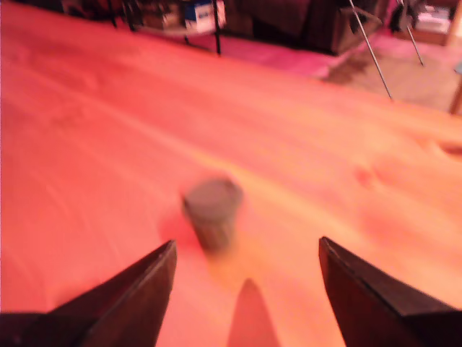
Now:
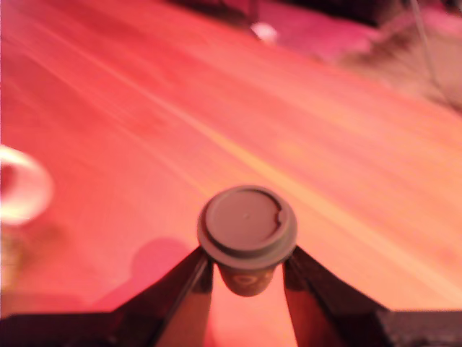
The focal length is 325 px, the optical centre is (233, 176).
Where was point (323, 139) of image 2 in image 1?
[233, 118]
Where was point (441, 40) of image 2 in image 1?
[395, 62]
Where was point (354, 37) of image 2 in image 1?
[314, 65]
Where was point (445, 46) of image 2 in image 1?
[398, 67]
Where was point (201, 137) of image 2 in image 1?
[117, 123]
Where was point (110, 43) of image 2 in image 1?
[44, 56]
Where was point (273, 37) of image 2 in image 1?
hidden
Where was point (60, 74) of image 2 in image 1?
out of view
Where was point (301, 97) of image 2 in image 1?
[219, 86]
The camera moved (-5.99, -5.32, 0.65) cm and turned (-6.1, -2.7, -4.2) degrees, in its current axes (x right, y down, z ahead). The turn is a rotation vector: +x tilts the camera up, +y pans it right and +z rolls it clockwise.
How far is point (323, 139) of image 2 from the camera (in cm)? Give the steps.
In image 1: (233, 118)
Lens distortion: small
With the camera's turn undone = (233, 118) rotated by (6.1, 2.7, 4.2) degrees = (254, 82)
Disparity in x = 254 − 323 = -69 px
Pixels from centre = 254 − 233 = 21 px
Depth = (focal length × move right − pixels from centre × move ahead) / disparity = (325 × (-5.99) − 21 × 0.65) / (-69) = (-1946.75 − 13.65) / (-69) = -1960.4 / (-69) = 28.4 cm
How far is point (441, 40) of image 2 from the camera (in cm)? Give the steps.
In image 1: (395, 62)
Lens distortion: small
With the camera's turn undone = (395, 62) rotated by (6.1, 2.7, 4.2) degrees = (432, 32)
Disparity in x = 432 − 441 = -9 px, too small to triangulate
Estimated depth ≈ 207.4 cm
